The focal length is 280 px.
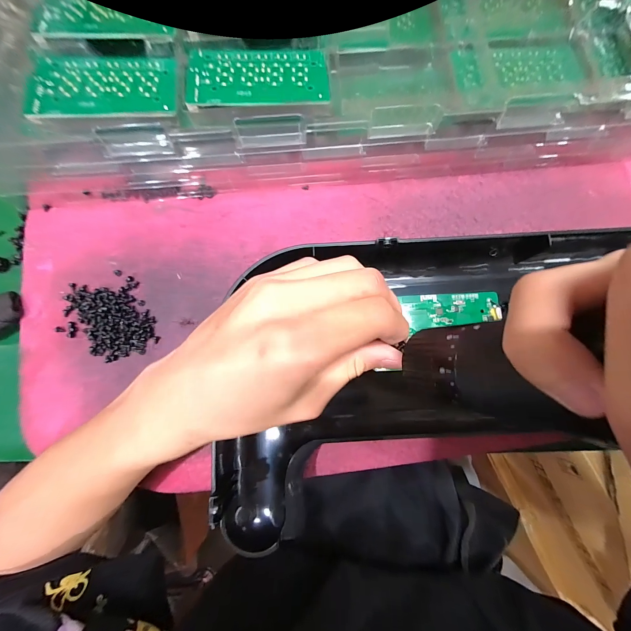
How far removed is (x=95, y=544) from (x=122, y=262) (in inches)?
36.09

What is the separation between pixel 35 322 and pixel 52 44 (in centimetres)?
21.7

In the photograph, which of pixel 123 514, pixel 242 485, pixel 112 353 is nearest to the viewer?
pixel 242 485

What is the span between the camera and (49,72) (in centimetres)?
21.2

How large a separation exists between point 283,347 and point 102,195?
26.6 centimetres

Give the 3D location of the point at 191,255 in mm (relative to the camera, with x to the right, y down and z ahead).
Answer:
(-110, -53, 250)

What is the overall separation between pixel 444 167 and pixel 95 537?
1.12 m

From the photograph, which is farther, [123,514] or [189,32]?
[123,514]

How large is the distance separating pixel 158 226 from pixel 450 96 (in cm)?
27.1

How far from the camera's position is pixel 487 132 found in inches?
8.99

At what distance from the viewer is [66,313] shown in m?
0.24

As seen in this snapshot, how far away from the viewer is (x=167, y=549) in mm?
768

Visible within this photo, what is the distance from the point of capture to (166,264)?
248 mm

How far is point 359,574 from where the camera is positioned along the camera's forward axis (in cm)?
25.8

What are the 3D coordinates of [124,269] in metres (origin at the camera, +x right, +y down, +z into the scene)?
(-0.165, -0.040, 0.245)

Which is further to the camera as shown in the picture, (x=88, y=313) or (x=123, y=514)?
(x=123, y=514)

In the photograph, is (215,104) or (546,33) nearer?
(215,104)

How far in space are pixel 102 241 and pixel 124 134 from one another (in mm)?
91

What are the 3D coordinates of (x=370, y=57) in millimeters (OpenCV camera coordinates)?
(48, -223, 245)

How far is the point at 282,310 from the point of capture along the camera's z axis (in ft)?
0.36

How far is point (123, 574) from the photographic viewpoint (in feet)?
0.77

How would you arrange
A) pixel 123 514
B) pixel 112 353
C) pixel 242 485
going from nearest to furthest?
1. pixel 242 485
2. pixel 112 353
3. pixel 123 514

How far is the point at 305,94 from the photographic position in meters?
0.21
